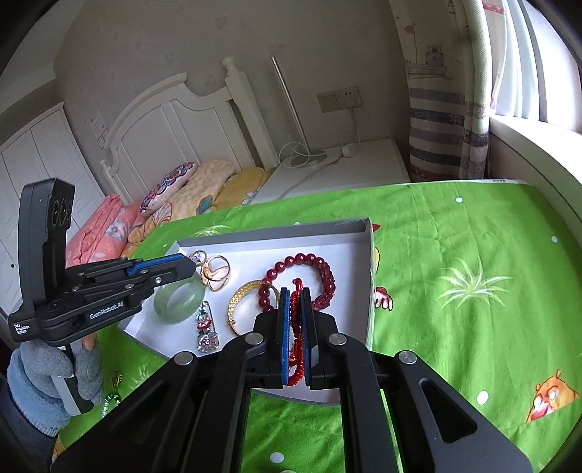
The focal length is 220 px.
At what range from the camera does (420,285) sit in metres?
0.17

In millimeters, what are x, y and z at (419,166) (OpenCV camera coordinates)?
(373, -220, 561)

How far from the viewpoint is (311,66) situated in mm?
695

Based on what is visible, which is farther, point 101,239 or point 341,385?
point 101,239

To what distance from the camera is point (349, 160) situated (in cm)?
75.1

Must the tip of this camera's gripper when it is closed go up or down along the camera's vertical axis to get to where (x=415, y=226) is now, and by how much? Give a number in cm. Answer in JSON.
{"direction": "up", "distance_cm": 5.2}

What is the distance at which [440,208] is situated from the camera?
228 millimetres

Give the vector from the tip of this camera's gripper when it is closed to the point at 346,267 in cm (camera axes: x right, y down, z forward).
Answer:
(5.0, -1.0, 8.2)

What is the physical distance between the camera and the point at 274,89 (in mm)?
801

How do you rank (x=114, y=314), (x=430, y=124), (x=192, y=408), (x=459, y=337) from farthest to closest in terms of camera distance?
(x=430, y=124) > (x=459, y=337) > (x=114, y=314) > (x=192, y=408)

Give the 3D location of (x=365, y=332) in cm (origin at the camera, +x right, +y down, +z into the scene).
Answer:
(5.5, 7.0, 15.4)

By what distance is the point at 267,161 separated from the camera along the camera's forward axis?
1.00 m

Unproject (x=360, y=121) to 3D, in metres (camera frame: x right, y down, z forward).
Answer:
(0.281, -0.494, 0.808)

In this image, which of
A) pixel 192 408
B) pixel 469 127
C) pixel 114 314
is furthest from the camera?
pixel 469 127

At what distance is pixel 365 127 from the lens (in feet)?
2.69

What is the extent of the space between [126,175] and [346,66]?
5.436 feet

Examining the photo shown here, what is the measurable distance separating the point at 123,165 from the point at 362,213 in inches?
70.49

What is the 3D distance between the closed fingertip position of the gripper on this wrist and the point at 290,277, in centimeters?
9.9

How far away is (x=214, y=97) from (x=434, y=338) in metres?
1.11

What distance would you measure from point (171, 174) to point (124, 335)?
36.90 inches

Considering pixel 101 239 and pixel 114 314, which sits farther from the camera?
pixel 101 239

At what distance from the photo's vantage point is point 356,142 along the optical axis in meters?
0.87

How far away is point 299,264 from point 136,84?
58.74 inches

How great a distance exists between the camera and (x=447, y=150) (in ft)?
1.55

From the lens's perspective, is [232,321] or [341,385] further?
[232,321]

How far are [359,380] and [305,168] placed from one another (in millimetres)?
828

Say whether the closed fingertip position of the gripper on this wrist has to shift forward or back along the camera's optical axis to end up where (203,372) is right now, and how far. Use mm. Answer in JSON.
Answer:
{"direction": "back", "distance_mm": 69}
